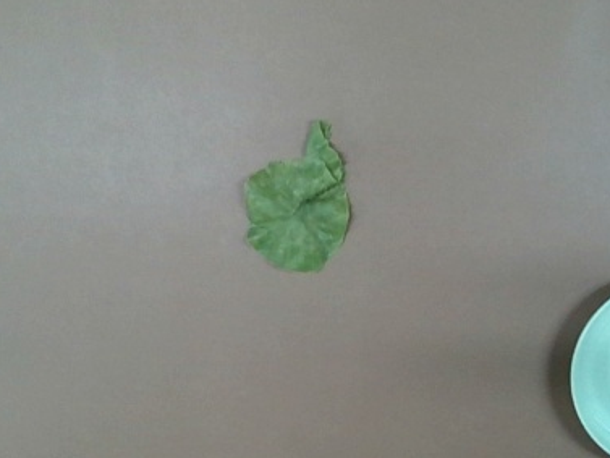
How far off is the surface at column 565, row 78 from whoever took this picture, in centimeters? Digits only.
60.9
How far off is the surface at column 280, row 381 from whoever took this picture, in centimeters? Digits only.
63.8
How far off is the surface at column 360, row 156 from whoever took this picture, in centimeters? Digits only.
62.3
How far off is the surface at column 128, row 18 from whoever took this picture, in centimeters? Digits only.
63.0
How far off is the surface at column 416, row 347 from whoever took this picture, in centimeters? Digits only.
62.9
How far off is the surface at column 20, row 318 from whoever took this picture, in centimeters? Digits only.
65.1
